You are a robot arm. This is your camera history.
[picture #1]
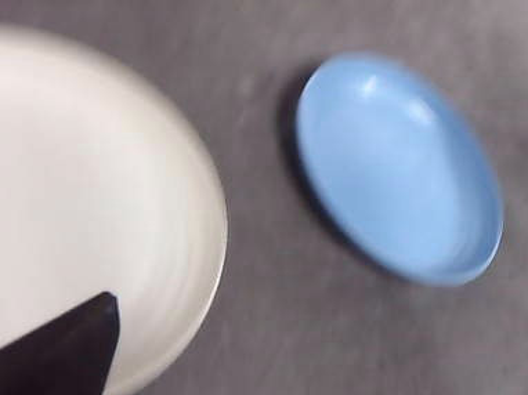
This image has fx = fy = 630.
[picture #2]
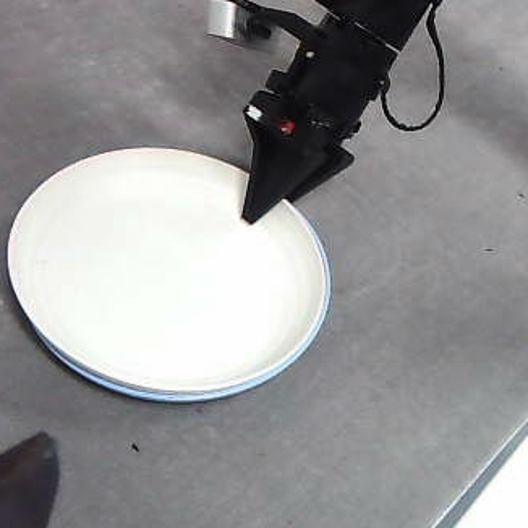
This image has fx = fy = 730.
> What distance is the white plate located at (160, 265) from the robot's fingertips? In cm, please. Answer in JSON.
{"value_cm": 40.1}
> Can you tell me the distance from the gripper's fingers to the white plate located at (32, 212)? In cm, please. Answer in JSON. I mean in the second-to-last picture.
{"value_cm": 25.5}
